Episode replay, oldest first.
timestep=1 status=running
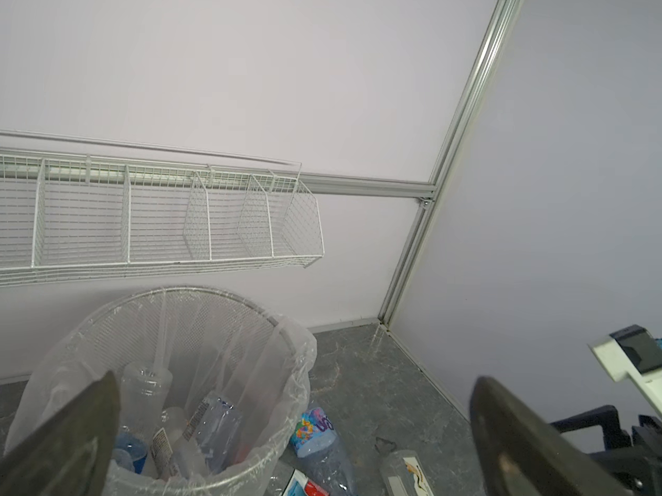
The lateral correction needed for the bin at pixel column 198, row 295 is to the left.
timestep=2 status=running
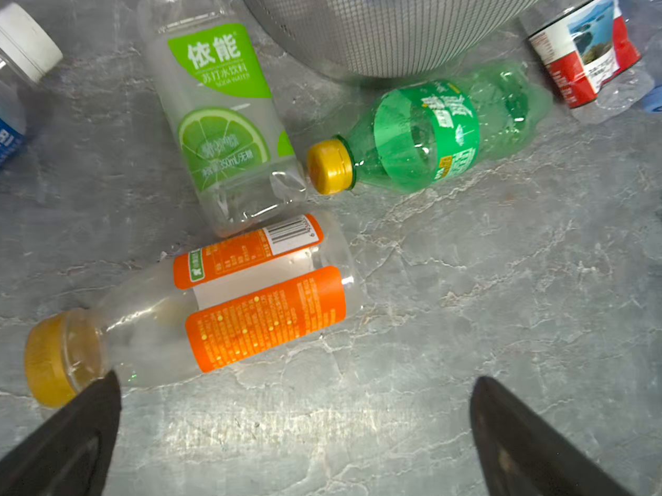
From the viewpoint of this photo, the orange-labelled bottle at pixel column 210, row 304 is 16.1 cm away.
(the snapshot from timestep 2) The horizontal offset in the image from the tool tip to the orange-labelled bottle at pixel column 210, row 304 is 3.3 cm to the left.
